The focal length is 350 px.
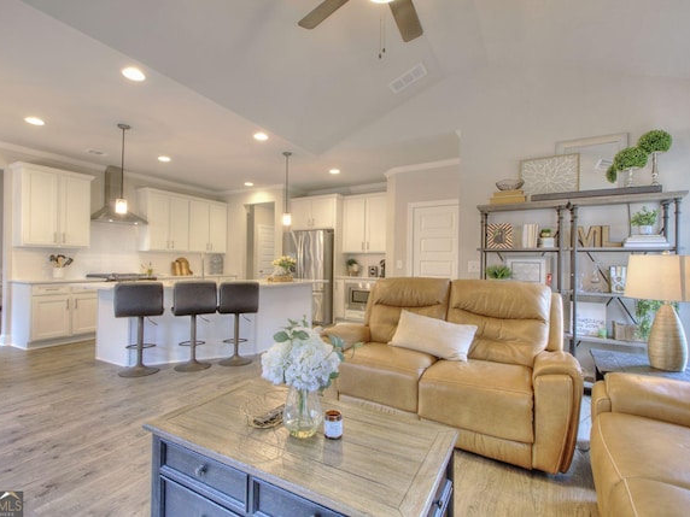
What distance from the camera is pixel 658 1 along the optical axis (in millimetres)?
2476

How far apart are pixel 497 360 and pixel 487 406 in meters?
0.61

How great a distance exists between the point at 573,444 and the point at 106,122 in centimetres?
477

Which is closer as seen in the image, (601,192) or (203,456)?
(203,456)

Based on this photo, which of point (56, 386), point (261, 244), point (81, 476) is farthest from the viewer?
point (261, 244)

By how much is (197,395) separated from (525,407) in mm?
2566

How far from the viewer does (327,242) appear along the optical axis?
6289 millimetres

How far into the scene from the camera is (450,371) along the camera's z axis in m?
2.27

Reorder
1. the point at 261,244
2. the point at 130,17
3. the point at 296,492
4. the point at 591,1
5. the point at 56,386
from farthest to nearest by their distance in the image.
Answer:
the point at 261,244
the point at 56,386
the point at 591,1
the point at 130,17
the point at 296,492

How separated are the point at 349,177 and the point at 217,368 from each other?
3.69 meters

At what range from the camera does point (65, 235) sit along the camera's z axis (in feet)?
15.7

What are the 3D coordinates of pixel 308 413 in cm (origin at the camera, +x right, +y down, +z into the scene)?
(-15, 61, 137)

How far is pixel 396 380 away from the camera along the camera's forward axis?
234 centimetres

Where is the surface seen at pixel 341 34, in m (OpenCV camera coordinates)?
(-0.03, -1.88, 2.93)

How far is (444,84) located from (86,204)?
5.18 meters

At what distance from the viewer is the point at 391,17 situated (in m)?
2.82

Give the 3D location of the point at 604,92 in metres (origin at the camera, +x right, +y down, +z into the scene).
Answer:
(2.44, -1.57, 3.39)

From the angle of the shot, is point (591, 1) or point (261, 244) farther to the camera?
point (261, 244)

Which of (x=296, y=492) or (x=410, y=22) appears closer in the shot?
(x=296, y=492)

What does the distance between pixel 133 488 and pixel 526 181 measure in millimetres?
4022

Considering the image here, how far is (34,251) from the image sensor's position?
15.3 ft

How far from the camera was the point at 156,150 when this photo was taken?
450cm

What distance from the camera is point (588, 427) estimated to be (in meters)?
2.62
